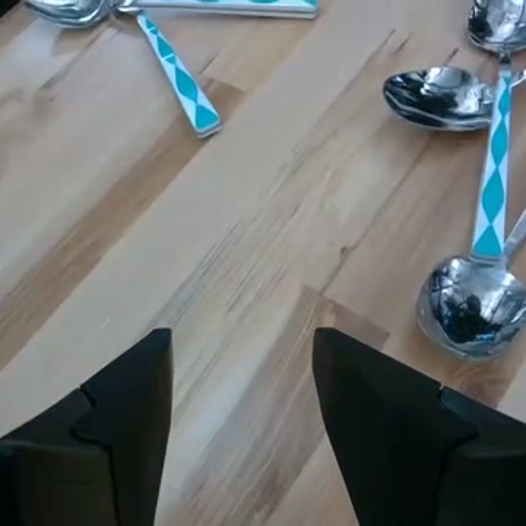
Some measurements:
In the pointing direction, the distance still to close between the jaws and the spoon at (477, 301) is 0.062 metres.
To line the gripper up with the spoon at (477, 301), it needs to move 0.091 metres to the right.
